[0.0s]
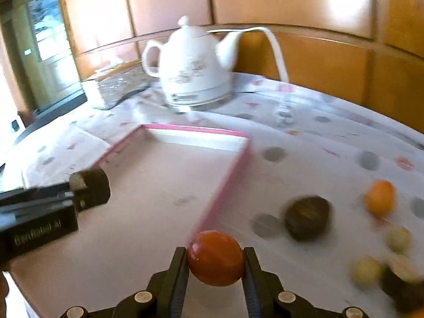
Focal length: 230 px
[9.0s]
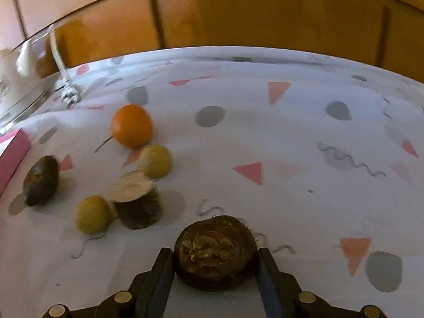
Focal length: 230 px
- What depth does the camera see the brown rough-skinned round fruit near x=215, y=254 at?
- 4.1 inches
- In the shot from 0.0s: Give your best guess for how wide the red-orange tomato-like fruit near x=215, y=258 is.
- 1.1 inches
